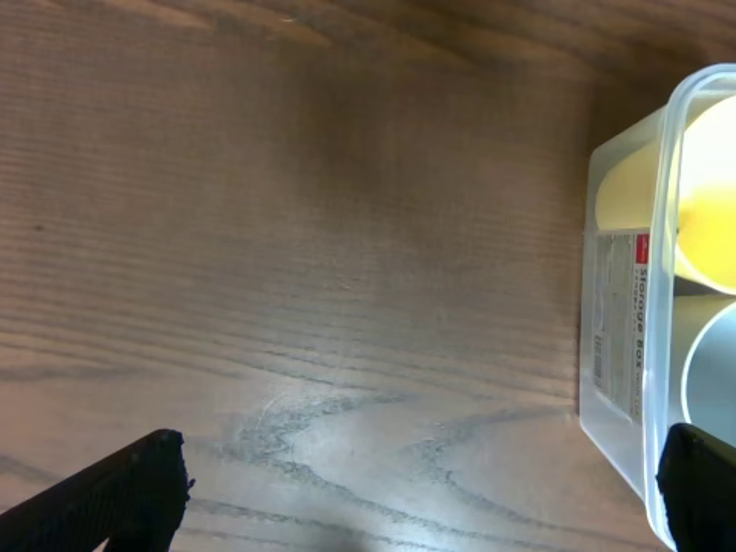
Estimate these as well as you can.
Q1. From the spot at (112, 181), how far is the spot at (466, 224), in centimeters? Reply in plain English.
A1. Roughly 18.5 cm in a straight line.

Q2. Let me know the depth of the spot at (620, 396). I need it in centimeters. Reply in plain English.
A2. It's 20.9 cm away.

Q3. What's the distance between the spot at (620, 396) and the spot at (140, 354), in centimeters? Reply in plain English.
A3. Best guess: 23.9 cm.

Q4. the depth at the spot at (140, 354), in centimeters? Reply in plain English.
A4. About 27.4 cm.

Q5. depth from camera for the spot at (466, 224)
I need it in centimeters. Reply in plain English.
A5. Maybe 26.8 cm.

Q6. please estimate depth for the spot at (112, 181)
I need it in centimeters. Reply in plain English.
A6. Estimated at 26.7 cm.

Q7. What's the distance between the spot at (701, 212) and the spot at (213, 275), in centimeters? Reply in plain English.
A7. Straight line: 25.9 cm.

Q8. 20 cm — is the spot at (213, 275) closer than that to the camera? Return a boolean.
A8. false

